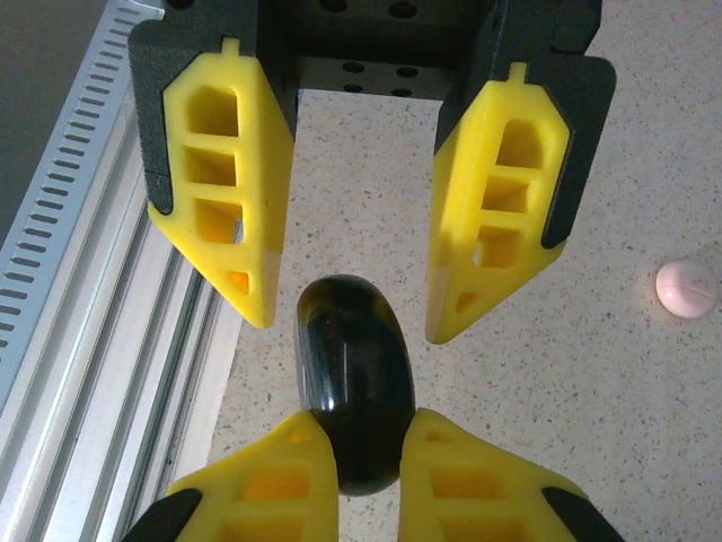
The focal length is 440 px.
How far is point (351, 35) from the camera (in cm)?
10.7
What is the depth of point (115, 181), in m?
0.324
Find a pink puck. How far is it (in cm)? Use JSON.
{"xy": [686, 288], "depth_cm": 34.6}
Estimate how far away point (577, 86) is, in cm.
8.8
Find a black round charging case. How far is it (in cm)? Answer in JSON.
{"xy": [355, 395], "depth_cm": 8.0}
